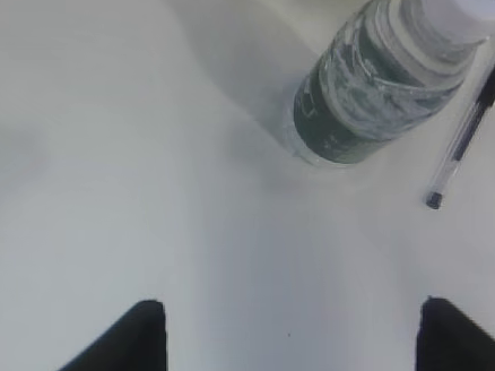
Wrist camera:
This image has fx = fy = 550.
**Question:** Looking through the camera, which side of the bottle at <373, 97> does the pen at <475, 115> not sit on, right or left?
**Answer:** Left.

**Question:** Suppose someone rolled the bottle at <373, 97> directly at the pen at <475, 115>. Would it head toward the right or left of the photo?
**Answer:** Right.

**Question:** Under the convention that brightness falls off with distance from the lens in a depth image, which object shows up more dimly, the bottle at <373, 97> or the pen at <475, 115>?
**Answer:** The pen.

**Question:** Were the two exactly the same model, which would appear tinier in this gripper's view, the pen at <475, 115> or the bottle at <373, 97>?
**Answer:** The pen.

